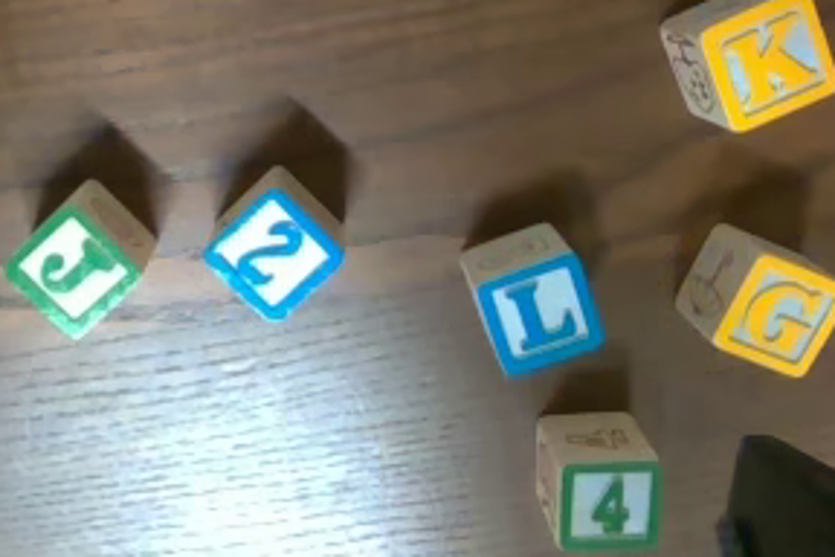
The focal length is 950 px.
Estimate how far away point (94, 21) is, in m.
0.280
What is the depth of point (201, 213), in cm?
29.4
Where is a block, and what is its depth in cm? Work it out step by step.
Position in the image: (766, 306)
Edge pixels: (735, 355), (787, 251)
Apparent size = √((787 - 735)² + (355 - 251)²) = 116 px
True size ≈ 3.3 cm
Depth = focal length · true size / apparent size = 950 · 3.3 / 116 = 27.0 cm
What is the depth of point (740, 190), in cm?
28.7
